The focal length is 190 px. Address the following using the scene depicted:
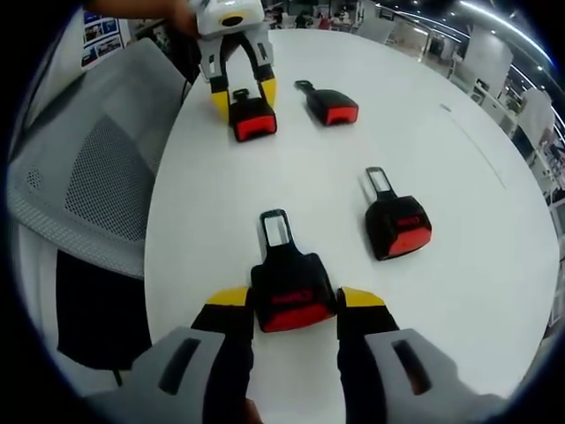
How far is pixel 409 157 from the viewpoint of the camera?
21.5 centimetres

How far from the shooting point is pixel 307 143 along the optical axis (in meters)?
0.217

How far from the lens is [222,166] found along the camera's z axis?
197mm

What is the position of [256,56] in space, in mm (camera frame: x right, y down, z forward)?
(-40, -200, 176)

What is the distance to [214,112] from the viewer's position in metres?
0.263

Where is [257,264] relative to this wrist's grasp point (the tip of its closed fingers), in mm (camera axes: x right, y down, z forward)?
(-28, -21, 17)

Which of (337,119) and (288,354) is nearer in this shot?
(288,354)

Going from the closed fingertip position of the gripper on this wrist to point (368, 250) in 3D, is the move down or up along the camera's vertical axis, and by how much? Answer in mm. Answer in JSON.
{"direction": "up", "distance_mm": 29}

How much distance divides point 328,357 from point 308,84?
38.5cm

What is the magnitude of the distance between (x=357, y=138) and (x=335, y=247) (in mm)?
161

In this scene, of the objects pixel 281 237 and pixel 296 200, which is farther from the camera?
pixel 296 200

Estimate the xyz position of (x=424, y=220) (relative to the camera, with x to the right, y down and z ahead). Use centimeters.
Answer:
(11.5, 0.7, 12.7)

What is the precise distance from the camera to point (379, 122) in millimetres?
257

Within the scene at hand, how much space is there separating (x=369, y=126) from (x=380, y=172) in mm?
109

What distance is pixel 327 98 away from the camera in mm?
216

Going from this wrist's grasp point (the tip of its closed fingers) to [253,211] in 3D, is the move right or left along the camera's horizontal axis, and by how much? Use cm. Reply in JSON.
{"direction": "left", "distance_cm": 3.4}

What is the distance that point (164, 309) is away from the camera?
0.117 metres

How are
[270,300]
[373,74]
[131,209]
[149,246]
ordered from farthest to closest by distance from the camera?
[373,74] > [131,209] > [149,246] > [270,300]

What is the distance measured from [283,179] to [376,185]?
0.313 ft

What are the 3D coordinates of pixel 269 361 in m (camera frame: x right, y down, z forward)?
(-0.013, 0.108, 0.103)

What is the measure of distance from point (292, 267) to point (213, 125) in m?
0.232

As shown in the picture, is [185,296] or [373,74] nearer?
[185,296]

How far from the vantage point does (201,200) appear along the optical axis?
0.173 metres

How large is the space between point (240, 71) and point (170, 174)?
349 millimetres

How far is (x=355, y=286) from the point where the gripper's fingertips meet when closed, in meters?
0.050

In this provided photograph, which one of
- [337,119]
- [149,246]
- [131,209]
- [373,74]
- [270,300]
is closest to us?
[270,300]

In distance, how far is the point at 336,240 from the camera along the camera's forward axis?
154 millimetres
